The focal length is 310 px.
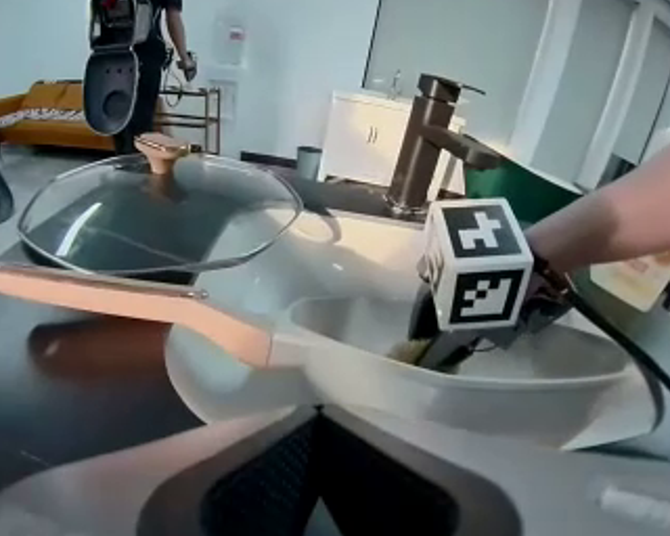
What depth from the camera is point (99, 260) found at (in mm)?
210

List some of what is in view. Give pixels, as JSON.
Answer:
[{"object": "pan", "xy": [319, 382]}]

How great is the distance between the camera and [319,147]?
8.734 ft

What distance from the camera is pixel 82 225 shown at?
0.792 feet

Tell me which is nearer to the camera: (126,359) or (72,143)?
(126,359)

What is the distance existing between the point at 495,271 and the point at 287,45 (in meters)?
2.664

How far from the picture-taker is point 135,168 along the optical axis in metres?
0.341

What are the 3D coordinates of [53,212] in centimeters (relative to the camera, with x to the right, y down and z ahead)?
(-28.5, -5.3, 24.7)

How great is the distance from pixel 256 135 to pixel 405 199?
8.274 ft

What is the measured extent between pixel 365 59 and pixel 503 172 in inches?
54.97

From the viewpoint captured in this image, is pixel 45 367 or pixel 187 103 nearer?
pixel 45 367

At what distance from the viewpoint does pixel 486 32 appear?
214.7 centimetres

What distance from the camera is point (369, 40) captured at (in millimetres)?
2163

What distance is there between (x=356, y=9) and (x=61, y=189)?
2639 millimetres

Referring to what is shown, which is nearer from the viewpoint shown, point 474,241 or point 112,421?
point 112,421

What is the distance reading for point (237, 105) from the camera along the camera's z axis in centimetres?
239.8

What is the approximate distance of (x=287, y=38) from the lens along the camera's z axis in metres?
2.114

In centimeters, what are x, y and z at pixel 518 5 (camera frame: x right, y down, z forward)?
(160.9, -217.9, 198.8)
